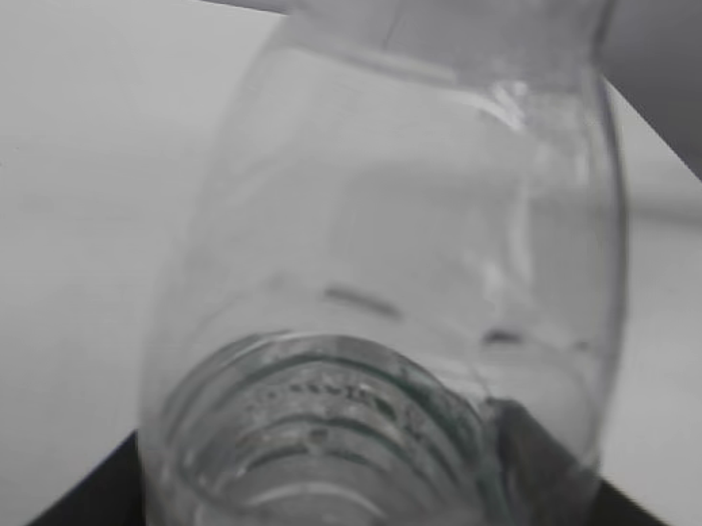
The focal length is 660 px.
At which pixel can you see a bottle, and how far away, in mm? Answer in JSON.
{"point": [429, 222], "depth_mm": 332}

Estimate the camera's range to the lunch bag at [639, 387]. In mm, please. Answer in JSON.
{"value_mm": null}

